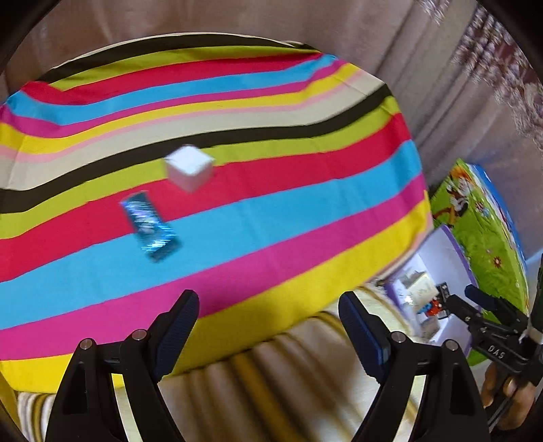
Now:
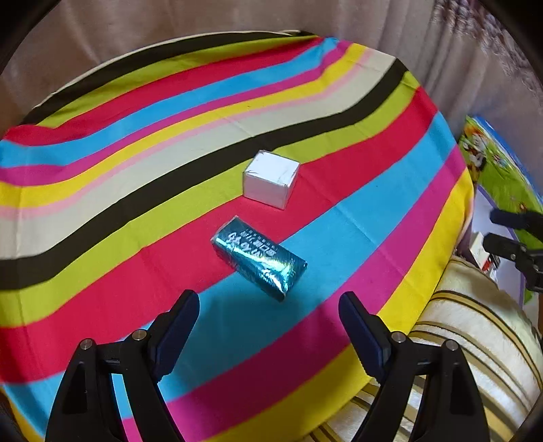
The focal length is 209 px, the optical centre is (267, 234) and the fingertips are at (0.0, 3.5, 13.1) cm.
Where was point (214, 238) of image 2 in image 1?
[124, 205]
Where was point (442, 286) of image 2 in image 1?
[331, 306]
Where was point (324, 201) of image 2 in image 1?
[233, 195]
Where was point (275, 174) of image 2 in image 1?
[186, 164]
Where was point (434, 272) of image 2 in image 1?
[329, 290]
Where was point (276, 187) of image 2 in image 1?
[184, 174]
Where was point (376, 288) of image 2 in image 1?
[244, 282]
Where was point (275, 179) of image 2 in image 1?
[184, 167]
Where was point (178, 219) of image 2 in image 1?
[115, 186]
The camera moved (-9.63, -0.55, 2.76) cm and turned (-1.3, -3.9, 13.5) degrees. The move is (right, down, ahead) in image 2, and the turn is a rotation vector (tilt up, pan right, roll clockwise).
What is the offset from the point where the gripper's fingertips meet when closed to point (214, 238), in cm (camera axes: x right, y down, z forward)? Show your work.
Match in image 1: (124, 205)
Lens distortion: too large to triangulate
Estimated depth: about 15.0 cm
Right of the camera = (x - centre x) * depth / focal length = (214 - 267) * 15.0 / 209 = -3.8 cm
Down from the camera = (y - centre y) * depth / focal length = (238 - 234) * 15.0 / 209 = 0.3 cm
Offset = (right, down, depth) - fingertips = (-3.8, 0.3, 15.0) - (0.0, 3.5, 13.1) = (-3.8, -3.2, 1.9) cm
Would the fingertips close on that exact spot? no
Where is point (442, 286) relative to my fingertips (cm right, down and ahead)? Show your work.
Match in image 1: (331, 306)
Lens distortion: too large to triangulate
Estimated depth: about 16.1 cm
Right of the camera: about 18.8 cm
Down from the camera: about 5.6 cm
Offset = (right, down, depth) - fingertips = (18.8, 5.6, 16.1) - (0.0, 3.5, 13.1) = (18.8, 2.1, 3.0) cm
Would the fingertips close on that exact spot? no
